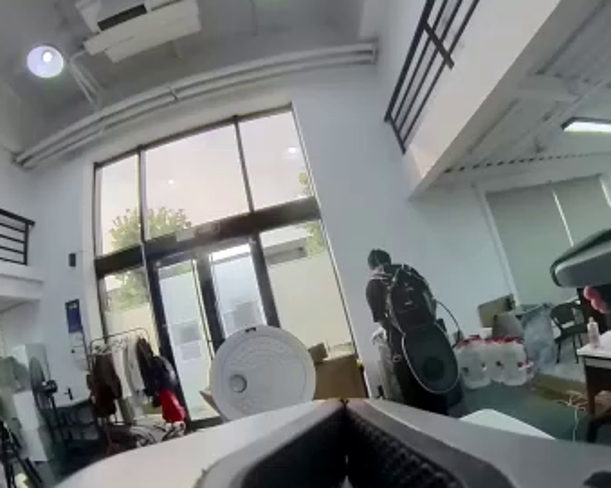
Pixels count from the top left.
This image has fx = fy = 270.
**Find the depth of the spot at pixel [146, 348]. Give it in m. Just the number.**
2.95

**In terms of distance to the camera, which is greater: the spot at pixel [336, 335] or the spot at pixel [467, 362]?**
spot at pixel [336, 335]

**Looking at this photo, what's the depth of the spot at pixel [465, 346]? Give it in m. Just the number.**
2.45

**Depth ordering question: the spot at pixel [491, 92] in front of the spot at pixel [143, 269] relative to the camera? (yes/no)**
yes

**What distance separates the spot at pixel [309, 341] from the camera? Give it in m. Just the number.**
3.33

